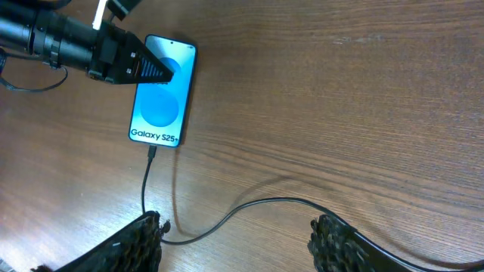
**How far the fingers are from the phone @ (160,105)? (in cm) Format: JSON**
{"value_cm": 30.8}

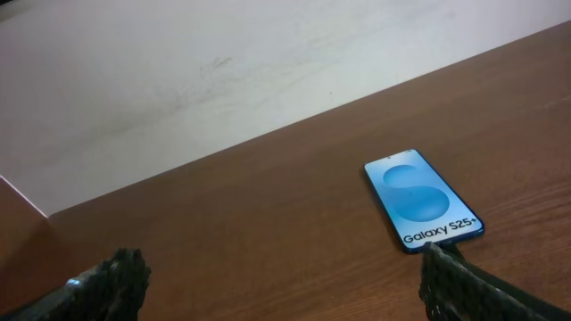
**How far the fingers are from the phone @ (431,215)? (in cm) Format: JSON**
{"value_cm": 25.2}

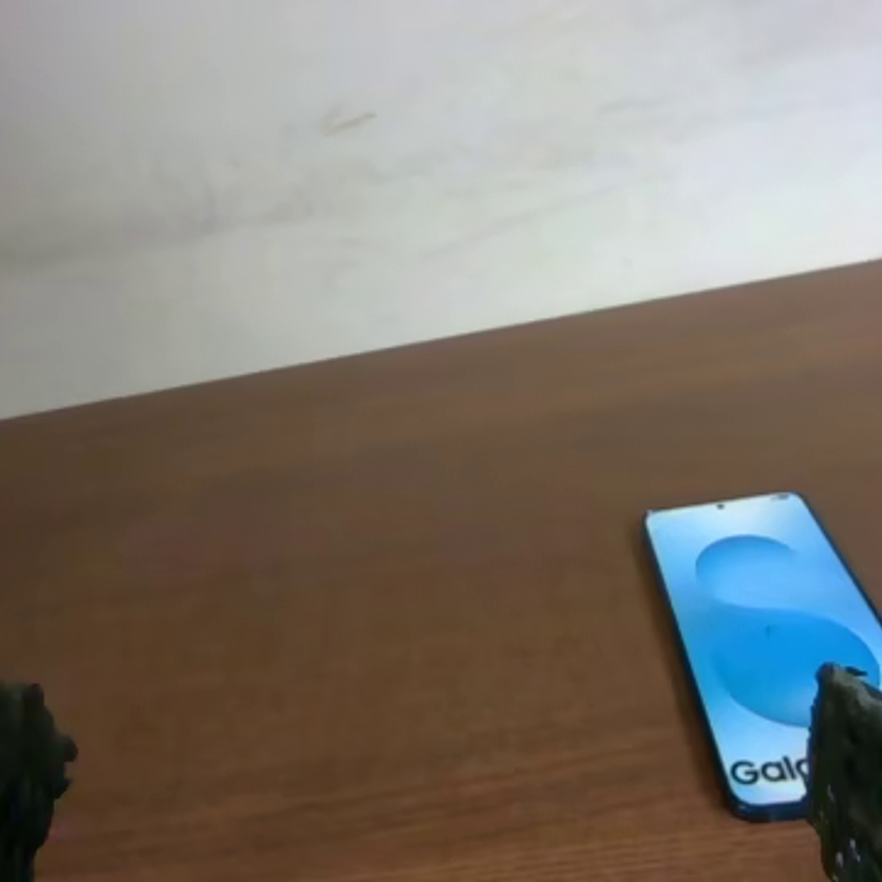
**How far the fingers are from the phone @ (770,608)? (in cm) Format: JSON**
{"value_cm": 26.4}

